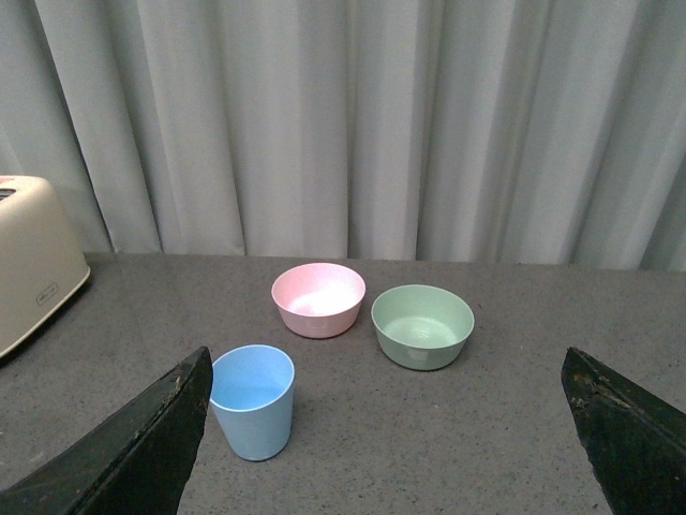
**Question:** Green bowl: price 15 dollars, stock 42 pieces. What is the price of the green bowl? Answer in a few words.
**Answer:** 15 dollars

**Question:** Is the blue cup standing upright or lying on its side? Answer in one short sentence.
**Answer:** The blue cup is standing upright.

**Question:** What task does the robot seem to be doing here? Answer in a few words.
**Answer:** Picking up or sorting tableware

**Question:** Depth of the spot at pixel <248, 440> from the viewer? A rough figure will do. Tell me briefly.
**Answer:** Somewhere near 0.36 m.

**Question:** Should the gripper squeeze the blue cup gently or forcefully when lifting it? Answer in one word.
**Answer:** Gently

